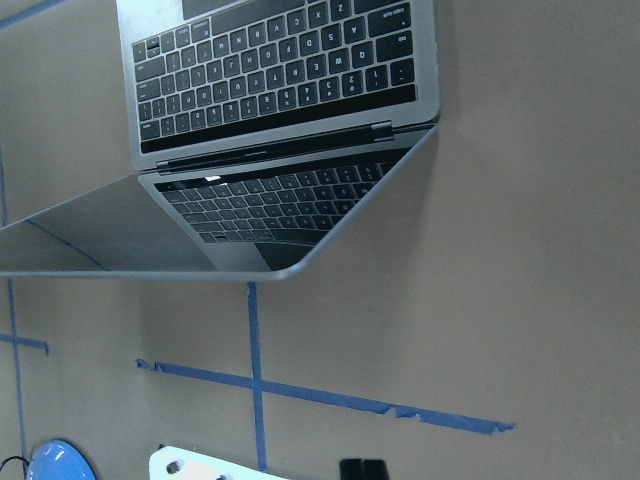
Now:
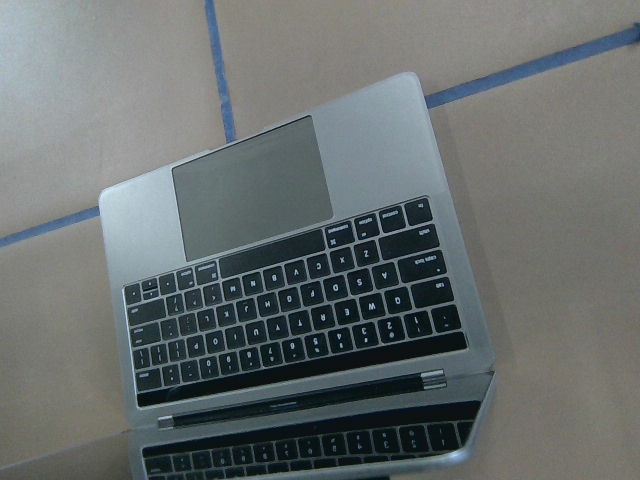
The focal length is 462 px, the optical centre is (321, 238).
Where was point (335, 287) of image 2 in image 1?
[309, 42]
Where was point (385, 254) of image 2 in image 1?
[357, 8]
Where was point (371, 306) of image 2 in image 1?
[338, 61]
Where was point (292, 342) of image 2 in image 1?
[267, 96]
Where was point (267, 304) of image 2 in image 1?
[249, 60]
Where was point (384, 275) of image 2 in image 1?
[353, 29]
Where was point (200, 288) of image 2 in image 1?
[194, 45]
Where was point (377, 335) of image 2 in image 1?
[339, 89]
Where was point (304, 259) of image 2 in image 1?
[284, 15]
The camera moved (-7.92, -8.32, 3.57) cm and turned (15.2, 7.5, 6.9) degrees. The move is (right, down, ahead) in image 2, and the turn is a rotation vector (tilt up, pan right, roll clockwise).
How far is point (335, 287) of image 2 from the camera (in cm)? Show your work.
In image 1: (309, 42)
Lens distortion: small
With the camera's turn undone = (309, 42) rotated by (-15.2, -7.5, -6.9) degrees = (236, 179)
Disparity in y = 179 - 287 = -108 px
Pixels from centre = 179 - 238 = -59 px
Depth = (focal length × move down - pixels from centre × move ahead) / disparity = (462 × (-8.32) - (-59) × 3.57) / (-108) = (-3843.84 - (-210.63)) / (-108) = -3633.21 / (-108) = 33.6 cm
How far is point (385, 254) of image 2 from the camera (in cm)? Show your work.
In image 1: (357, 8)
Lens distortion: small
With the camera's turn undone = (357, 8) rotated by (-15.2, -7.5, -6.9) degrees = (277, 147)
Disparity in x = 277 - 385 = -108 px
Pixels from centre = 277 - 321 = -44 px
Depth = (focal length × move right - pixels from centre × move ahead) / disparity = (462 × (-7.92) - (-44) × 3.57) / (-108) = (-3659.04 - (-157.08)) / (-108) = -3501.96 / (-108) = 32.4 cm
